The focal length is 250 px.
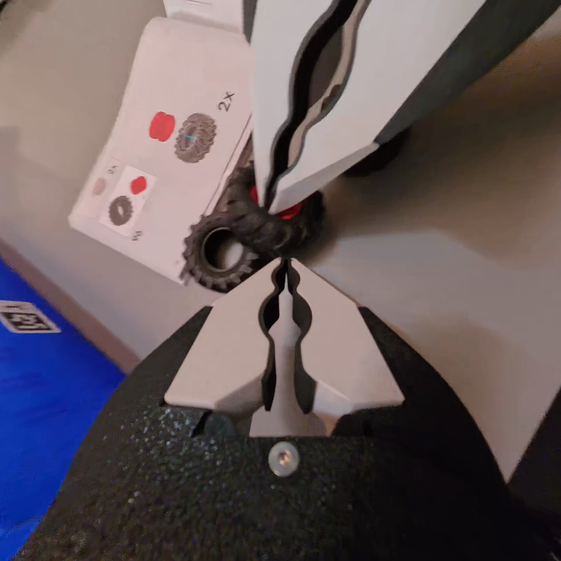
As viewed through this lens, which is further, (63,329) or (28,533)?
(63,329)

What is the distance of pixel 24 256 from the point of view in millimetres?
231

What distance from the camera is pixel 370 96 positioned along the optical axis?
82 millimetres

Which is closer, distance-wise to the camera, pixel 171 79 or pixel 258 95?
pixel 258 95

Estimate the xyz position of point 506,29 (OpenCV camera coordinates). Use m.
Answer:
(0.056, -0.062, 0.062)

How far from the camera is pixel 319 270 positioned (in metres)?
0.17

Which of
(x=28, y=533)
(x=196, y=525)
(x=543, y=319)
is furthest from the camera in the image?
(x=543, y=319)

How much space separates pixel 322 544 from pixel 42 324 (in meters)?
0.23

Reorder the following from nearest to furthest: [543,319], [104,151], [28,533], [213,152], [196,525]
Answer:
[196,525] < [28,533] < [543,319] < [213,152] < [104,151]

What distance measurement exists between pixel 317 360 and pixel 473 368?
12.4 centimetres

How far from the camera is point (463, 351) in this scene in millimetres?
143

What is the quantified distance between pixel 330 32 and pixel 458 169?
12.0 cm

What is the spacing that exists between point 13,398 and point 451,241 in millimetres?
249

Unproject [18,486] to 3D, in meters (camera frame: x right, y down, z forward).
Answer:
(-0.095, 0.075, 0.091)

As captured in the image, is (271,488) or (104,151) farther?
(104,151)

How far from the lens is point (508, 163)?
0.15 m

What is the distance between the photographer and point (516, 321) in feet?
0.46

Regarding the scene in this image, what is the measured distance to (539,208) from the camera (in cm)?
14.4

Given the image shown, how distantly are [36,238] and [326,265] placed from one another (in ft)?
0.85

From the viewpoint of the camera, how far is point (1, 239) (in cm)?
24.1

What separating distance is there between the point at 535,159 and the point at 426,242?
0.08m

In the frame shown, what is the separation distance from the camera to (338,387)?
6.7 cm

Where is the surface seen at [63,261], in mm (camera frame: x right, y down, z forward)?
(-186, -15, 220)
